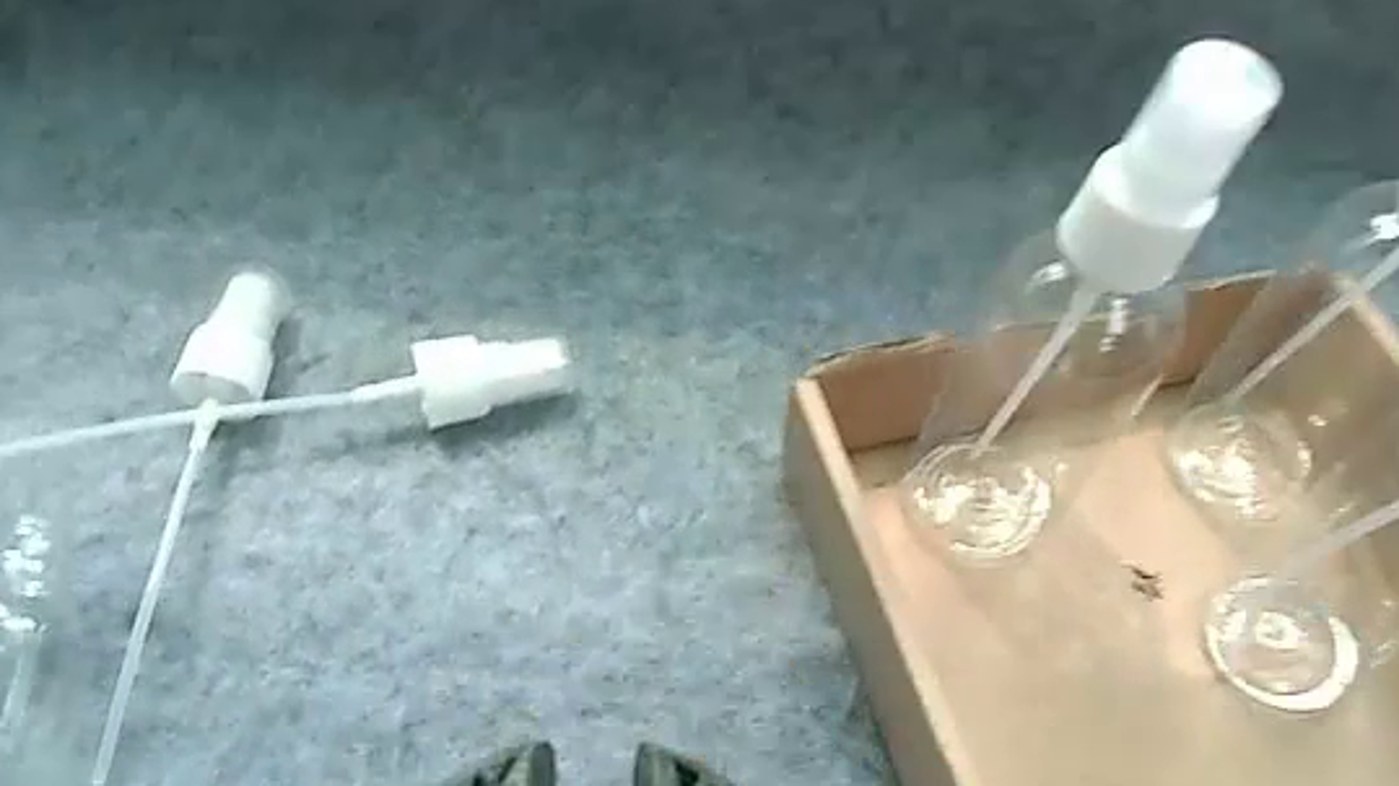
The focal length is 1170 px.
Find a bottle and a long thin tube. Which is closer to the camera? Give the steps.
Bottle: pixel (1065, 354), depth: about 23.8 cm
Long thin tube: pixel (203, 411), depth: about 31.1 cm
Compare the depths: 23.8 < 31.1
Closer to the camera: bottle
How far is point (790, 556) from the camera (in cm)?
31.0
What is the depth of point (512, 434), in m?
0.325
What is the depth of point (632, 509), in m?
0.315
